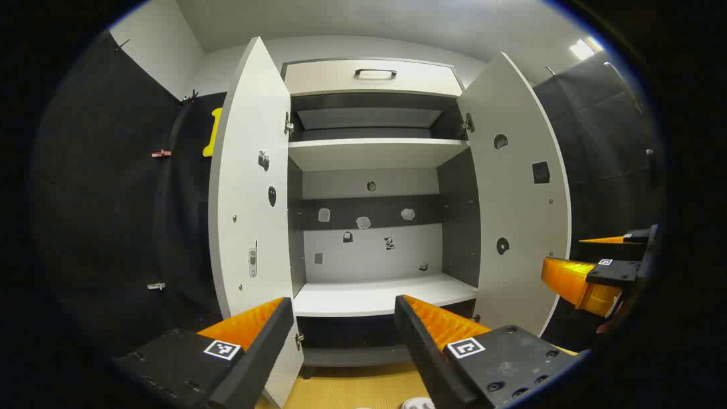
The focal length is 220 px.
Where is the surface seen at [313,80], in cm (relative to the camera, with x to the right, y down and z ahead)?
(-13.3, -39.9, 49.3)

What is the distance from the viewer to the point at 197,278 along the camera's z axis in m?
0.682

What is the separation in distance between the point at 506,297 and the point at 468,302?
162mm

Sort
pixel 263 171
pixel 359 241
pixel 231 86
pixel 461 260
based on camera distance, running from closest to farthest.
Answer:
pixel 231 86 < pixel 263 171 < pixel 461 260 < pixel 359 241

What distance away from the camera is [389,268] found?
2.402 feet

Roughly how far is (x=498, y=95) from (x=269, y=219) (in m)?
0.556

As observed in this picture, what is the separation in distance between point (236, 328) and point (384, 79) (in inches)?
25.92

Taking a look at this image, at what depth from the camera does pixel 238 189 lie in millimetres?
241

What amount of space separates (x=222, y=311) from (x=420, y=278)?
62.6cm

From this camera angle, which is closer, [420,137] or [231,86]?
[231,86]

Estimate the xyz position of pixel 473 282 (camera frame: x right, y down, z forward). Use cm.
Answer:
(31.0, 24.4, 49.9)

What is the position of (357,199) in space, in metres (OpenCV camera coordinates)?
(-0.019, -0.021, 0.738)

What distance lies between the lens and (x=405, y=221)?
0.747 meters

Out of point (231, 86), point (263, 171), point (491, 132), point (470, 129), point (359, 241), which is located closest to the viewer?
point (231, 86)

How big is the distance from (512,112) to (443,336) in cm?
44.6

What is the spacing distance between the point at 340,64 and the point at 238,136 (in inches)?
18.79

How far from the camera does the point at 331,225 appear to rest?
72.4cm

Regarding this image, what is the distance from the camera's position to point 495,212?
1.355 feet

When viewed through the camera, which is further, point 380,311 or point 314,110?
point 314,110

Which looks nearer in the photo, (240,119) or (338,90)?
(240,119)

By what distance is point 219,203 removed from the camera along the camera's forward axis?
7.73 inches

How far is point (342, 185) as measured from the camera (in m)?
0.736

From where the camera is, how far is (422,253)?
2.444 feet
